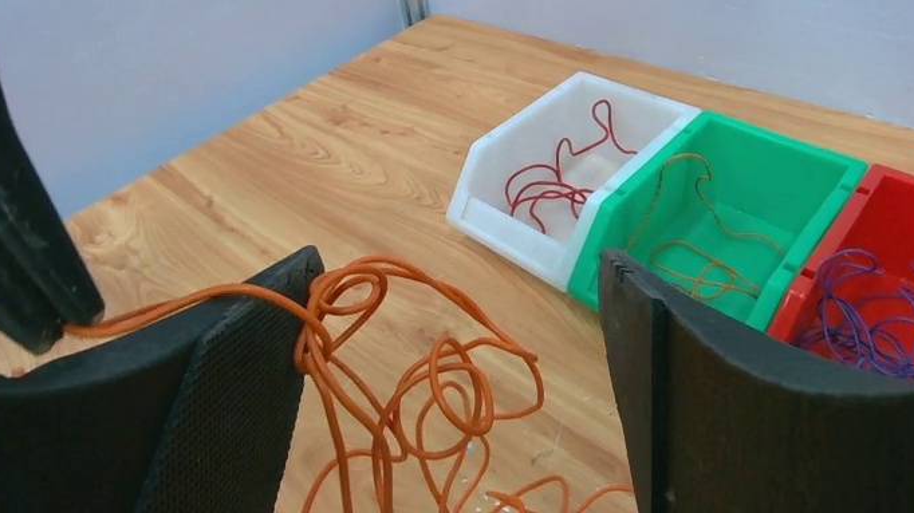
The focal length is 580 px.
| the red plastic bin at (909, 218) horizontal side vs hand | right |
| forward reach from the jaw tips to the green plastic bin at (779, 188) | 19.9 centimeters |
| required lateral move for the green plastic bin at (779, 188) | right |
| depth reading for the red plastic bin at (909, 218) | 37.4 centimeters |
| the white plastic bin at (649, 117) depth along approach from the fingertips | 27.6 centimeters |
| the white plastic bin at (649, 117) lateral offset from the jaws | 14.3 centimeters right |
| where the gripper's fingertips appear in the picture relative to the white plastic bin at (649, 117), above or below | below |
